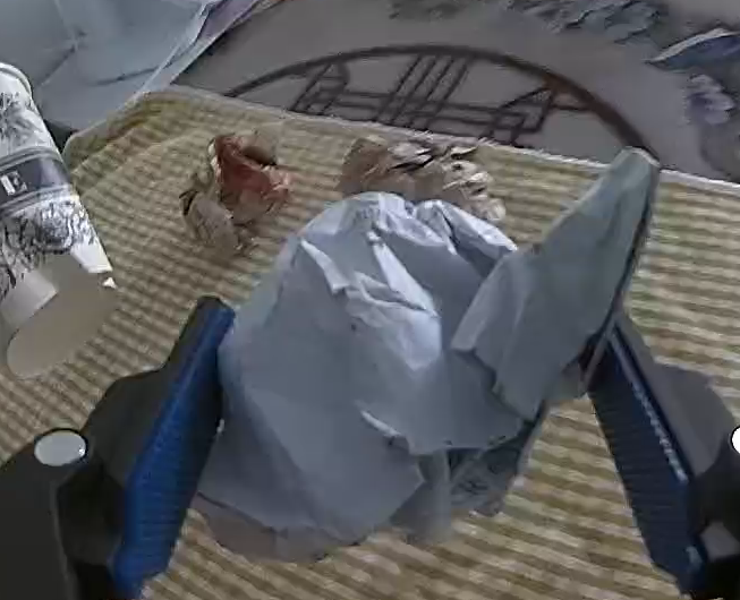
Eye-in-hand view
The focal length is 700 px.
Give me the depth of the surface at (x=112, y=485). About 7.8 centimeters.
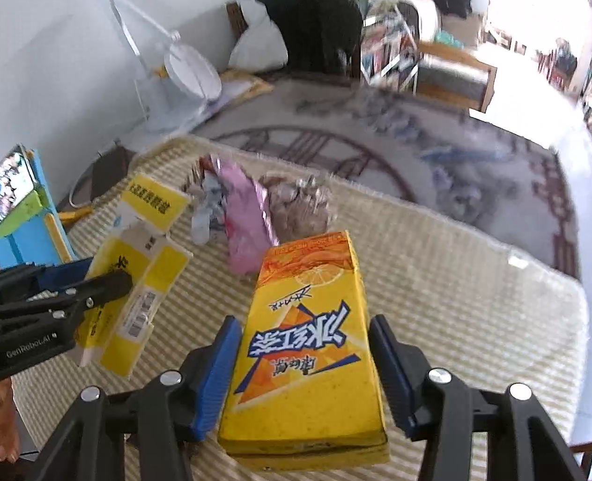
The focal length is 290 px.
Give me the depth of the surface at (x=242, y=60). About 61.5 centimeters.
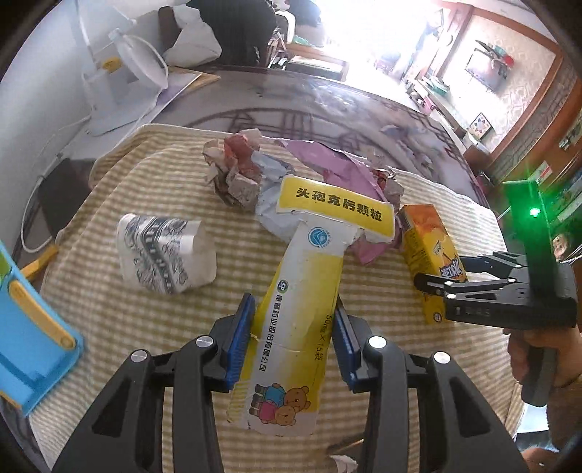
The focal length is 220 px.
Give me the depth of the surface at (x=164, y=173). About 22.6 centimeters.
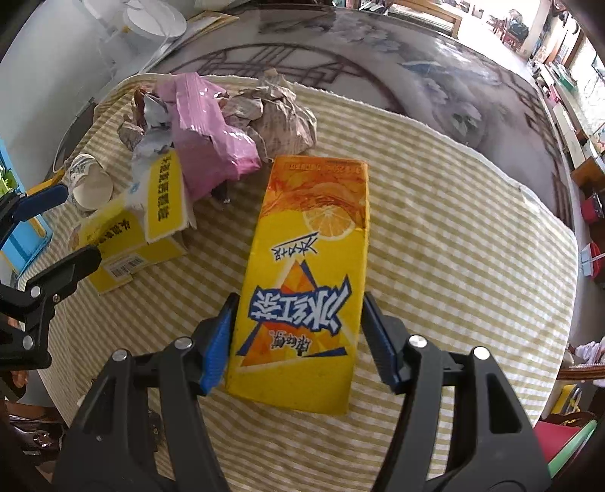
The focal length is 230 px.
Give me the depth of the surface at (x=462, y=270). About 13.6 centimeters.
